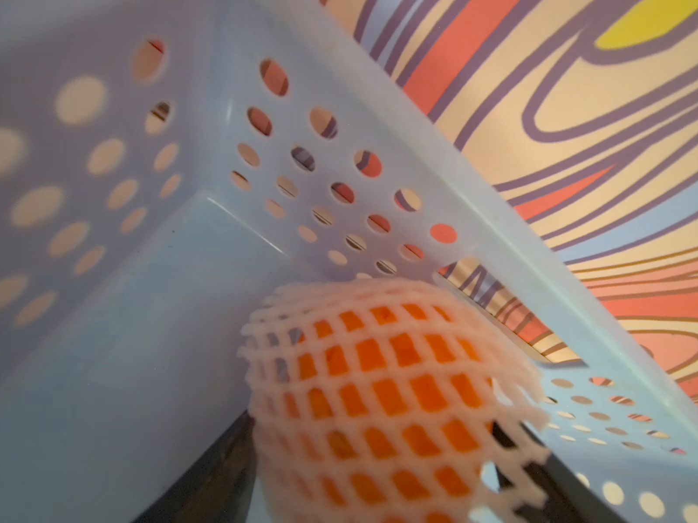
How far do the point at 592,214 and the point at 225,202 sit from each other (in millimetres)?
162

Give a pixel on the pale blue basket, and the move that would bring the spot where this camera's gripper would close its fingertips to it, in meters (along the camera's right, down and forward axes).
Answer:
(408, 181), offset (0.007, -0.069, -0.017)

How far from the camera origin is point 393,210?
0.088m

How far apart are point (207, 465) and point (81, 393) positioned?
1.99 inches

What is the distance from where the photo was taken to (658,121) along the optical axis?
91 mm

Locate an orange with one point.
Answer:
(386, 393)

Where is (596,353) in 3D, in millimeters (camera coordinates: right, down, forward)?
(88, 31, 96)

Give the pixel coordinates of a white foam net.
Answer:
(363, 297)

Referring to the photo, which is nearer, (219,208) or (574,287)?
(574,287)

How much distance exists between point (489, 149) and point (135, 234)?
137 mm

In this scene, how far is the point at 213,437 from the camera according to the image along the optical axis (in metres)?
0.105

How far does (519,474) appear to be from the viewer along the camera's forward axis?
0.065 m

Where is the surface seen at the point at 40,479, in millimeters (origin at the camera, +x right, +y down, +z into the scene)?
(-81, 54, 87)

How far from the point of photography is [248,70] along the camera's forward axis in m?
0.074

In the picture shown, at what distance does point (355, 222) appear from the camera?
9.9cm

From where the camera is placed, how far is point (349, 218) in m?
0.099

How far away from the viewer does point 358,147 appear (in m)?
0.077

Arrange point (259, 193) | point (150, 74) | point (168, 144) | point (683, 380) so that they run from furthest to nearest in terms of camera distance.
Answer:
point (683, 380) > point (259, 193) > point (168, 144) > point (150, 74)

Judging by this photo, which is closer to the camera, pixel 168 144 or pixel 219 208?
pixel 168 144

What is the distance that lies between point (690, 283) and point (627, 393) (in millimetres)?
78
